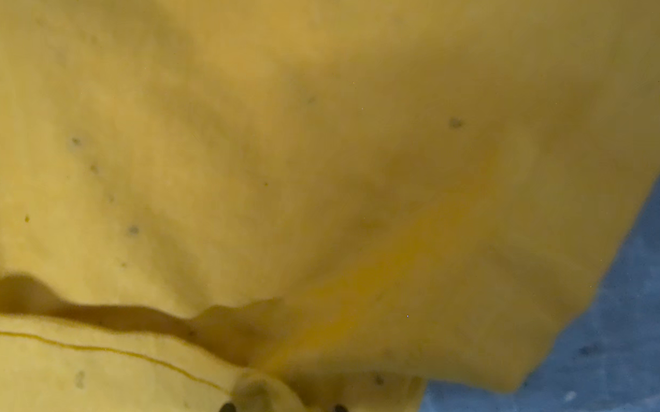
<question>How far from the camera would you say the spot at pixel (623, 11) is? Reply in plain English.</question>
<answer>The camera is 8.7 centimetres from the spot at pixel (623, 11).</answer>
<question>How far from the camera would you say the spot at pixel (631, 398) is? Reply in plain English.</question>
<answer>The camera is 11.3 centimetres from the spot at pixel (631, 398).</answer>
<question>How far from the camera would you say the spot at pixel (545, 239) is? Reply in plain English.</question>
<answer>The camera is 9.7 centimetres from the spot at pixel (545, 239).</answer>
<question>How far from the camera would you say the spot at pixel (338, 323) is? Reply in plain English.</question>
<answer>The camera is 9.8 centimetres from the spot at pixel (338, 323).</answer>
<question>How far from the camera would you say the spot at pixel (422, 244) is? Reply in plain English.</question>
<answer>The camera is 9.6 centimetres from the spot at pixel (422, 244).</answer>
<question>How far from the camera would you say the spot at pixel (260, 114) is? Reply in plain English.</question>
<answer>The camera is 8.8 centimetres from the spot at pixel (260, 114).</answer>
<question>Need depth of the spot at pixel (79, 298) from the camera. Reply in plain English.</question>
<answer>Roughly 9.5 centimetres.</answer>
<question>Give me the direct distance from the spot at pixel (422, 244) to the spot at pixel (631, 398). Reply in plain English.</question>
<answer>Around 7.8 centimetres.</answer>
